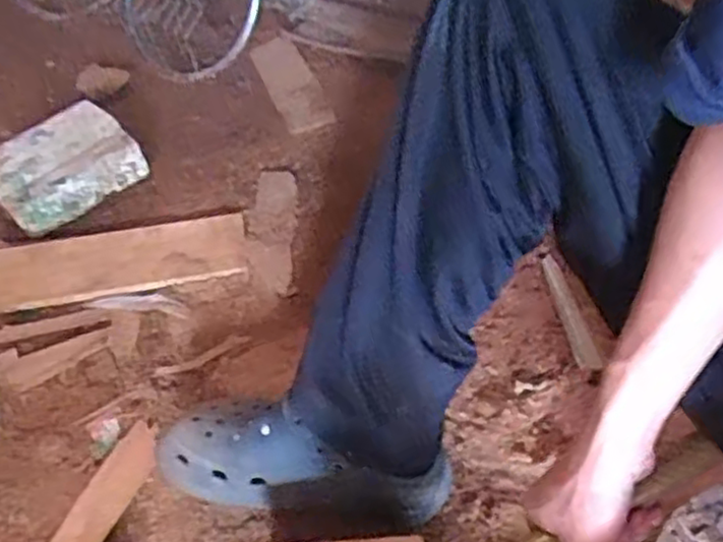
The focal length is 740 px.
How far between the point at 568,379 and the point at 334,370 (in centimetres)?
30.9

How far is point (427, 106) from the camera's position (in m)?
0.524

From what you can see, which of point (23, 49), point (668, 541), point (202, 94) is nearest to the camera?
point (668, 541)

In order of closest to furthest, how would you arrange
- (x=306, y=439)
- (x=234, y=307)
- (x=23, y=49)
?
(x=306, y=439) → (x=234, y=307) → (x=23, y=49)

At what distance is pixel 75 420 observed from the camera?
0.751m

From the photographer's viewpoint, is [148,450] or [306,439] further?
[148,450]

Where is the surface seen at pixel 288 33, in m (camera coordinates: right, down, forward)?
(-0.120, -0.393, 1.231)

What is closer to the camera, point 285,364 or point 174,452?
point 174,452

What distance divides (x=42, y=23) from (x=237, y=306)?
0.681 metres

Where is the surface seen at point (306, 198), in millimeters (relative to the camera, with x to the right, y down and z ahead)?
(-71, -94, 969)

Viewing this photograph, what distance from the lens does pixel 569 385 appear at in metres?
0.776

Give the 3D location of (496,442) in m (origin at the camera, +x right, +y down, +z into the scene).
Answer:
(0.135, 0.172, 0.727)

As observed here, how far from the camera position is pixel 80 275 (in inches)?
34.60

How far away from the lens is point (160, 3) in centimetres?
121.3

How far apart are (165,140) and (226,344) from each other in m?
0.364

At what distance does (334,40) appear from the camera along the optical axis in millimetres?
1206

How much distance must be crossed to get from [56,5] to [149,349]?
0.754 metres

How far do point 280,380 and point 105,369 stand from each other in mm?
181

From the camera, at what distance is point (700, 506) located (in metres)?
0.511

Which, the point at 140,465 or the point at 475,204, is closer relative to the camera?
the point at 475,204

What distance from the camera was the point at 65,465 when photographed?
71.5 cm

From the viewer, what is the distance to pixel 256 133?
1.029m

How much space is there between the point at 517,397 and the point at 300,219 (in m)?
0.352
